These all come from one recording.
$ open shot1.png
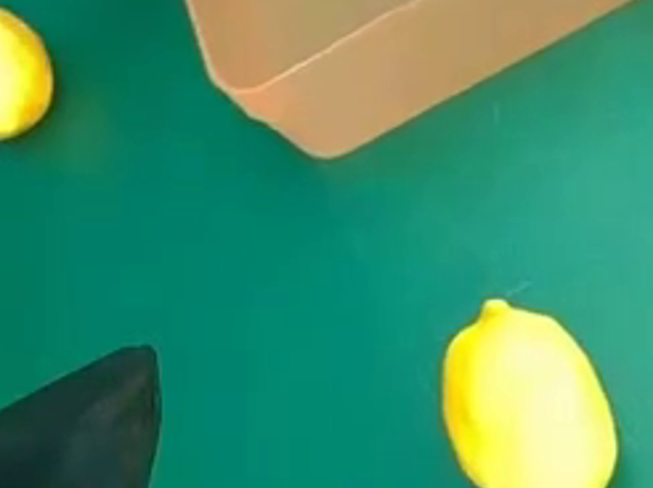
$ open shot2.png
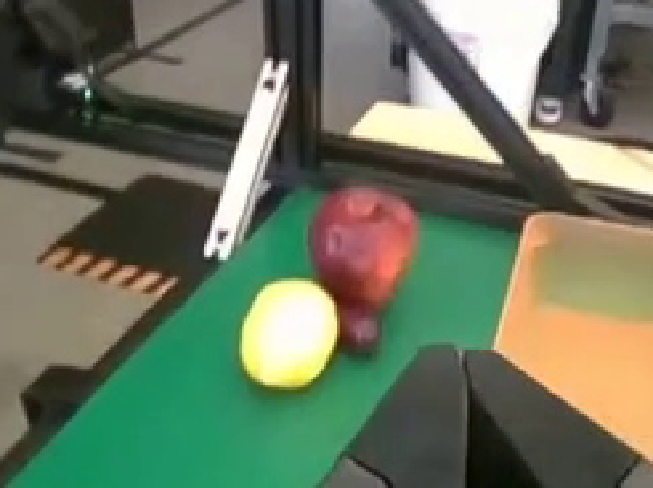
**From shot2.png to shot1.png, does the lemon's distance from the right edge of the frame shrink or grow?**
shrink

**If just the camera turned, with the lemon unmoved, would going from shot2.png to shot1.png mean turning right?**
no

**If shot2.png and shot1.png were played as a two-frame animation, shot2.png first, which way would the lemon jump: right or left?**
right

